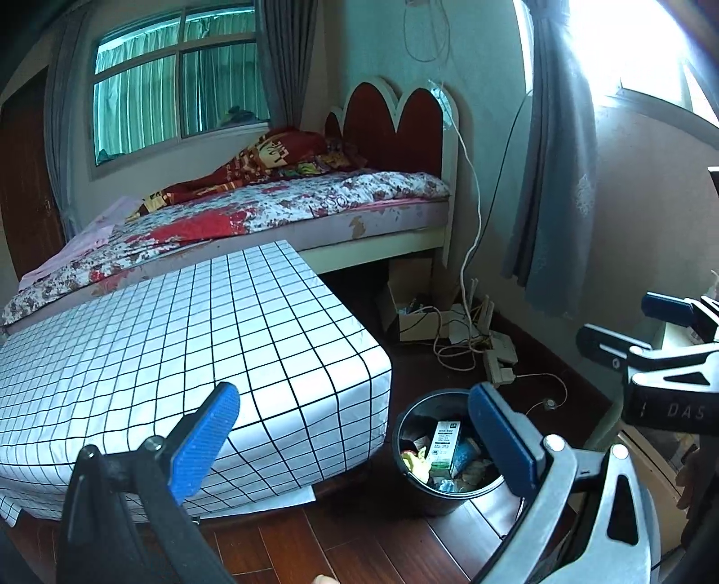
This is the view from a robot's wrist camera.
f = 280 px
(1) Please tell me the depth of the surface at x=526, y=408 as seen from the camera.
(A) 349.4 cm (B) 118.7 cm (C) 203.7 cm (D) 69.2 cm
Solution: (D) 69.2 cm
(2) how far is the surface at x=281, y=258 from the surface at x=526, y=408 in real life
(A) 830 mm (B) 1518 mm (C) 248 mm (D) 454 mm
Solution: (A) 830 mm
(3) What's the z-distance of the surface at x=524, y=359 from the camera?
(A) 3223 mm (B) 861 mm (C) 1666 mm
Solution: (B) 861 mm
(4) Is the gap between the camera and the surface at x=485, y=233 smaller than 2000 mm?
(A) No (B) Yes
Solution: (B) Yes
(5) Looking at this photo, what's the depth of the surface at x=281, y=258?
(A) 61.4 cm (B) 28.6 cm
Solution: (A) 61.4 cm
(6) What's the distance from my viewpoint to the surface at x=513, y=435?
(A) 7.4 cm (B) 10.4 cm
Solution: (A) 7.4 cm
